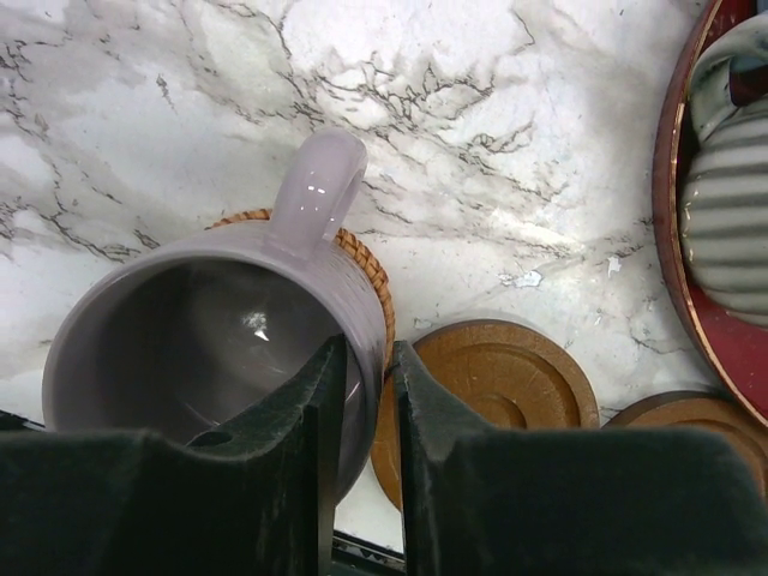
Question for the scene: gripper goes 10cm ahead in its facing direction — is the pale grey cup near x=724, y=207 still beyond it?
No
Is the red tray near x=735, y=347 on the gripper's right or left side? Answer in a sentence.
I'd say right.
How far must you still advance to be level with the red tray? Tell me briefly.
About 4cm, forward only.
Should the end effector go left or right so it's aligned with the pale grey cup near x=724, y=207? Answer in a sentence.
That's right.
